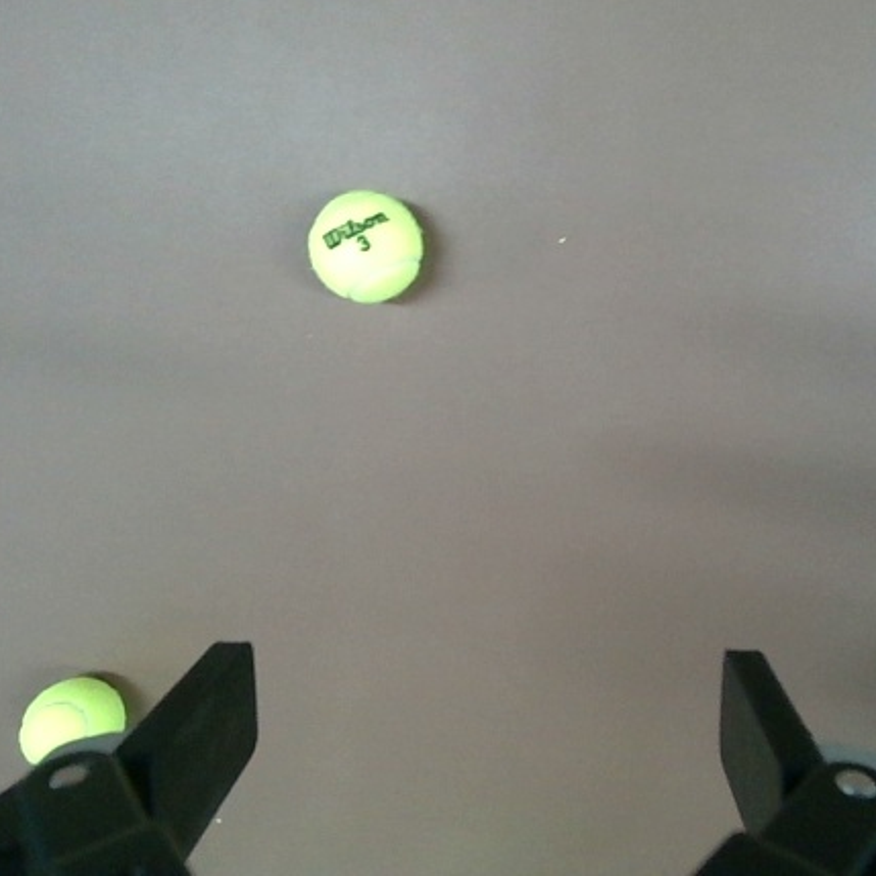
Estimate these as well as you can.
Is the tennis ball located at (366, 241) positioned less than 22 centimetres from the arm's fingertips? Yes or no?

No

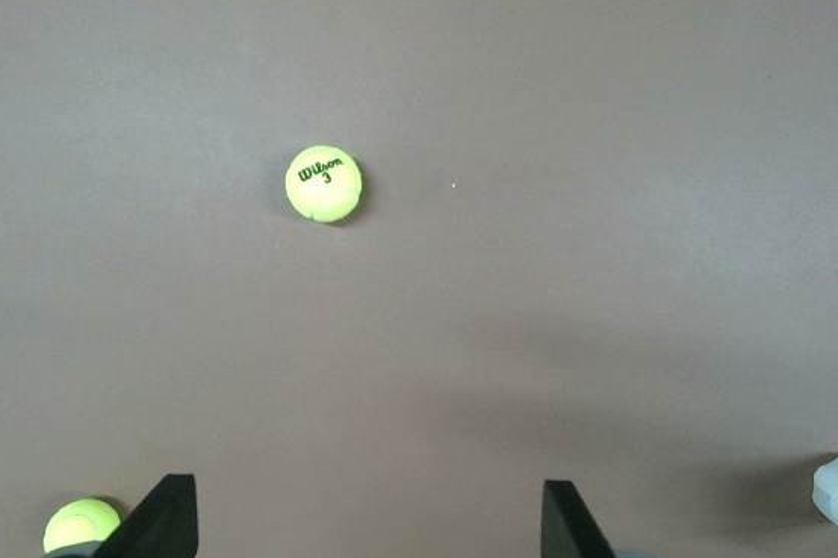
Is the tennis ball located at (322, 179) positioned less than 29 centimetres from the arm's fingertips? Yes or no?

No

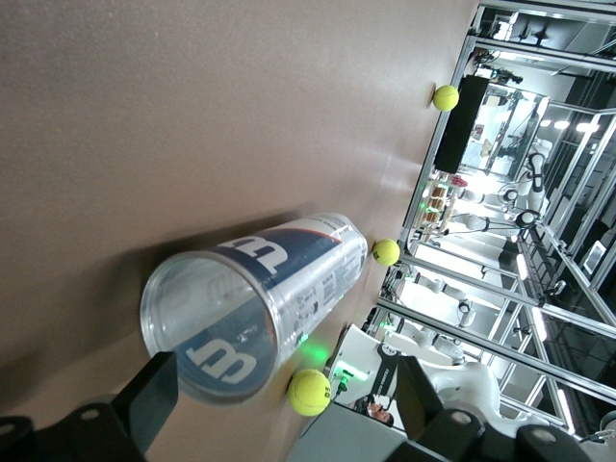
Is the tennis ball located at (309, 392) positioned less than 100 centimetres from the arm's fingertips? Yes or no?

Yes

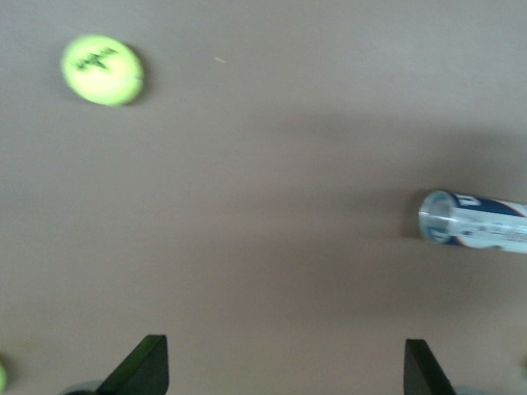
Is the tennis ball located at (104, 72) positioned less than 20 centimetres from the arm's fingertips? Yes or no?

No

